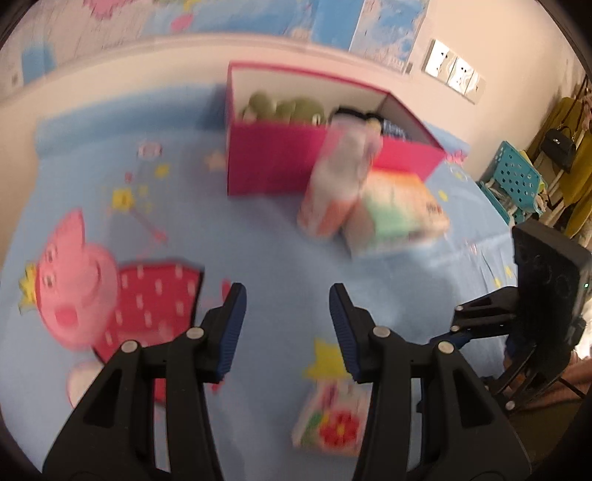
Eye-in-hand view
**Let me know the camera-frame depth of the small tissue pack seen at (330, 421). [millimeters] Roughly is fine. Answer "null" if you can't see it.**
109 millimeters

